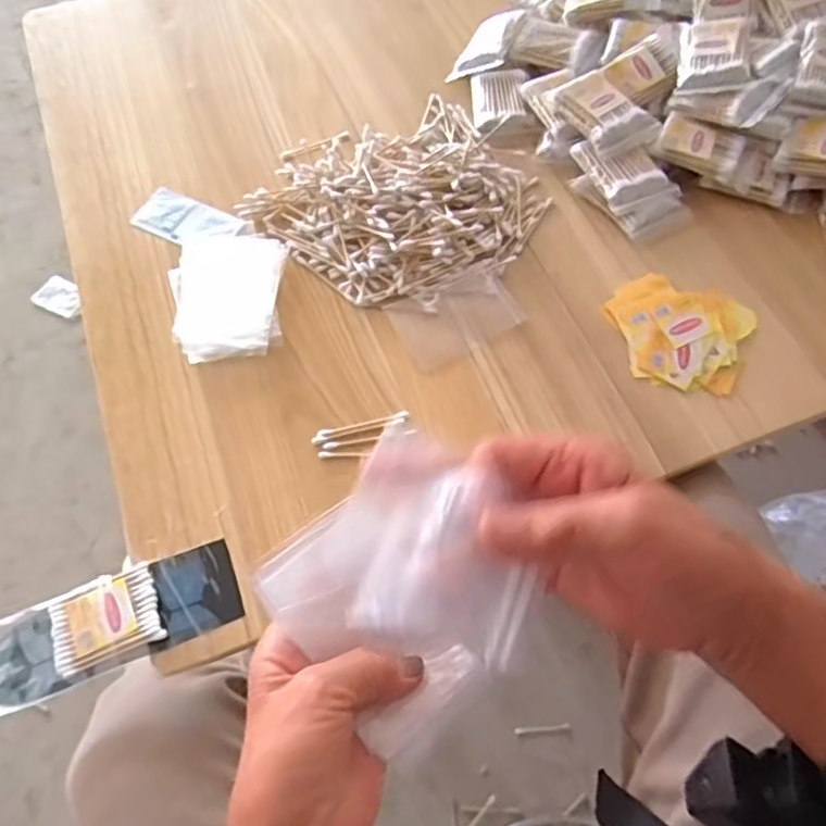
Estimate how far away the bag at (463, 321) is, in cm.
58.1
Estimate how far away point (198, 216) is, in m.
0.636
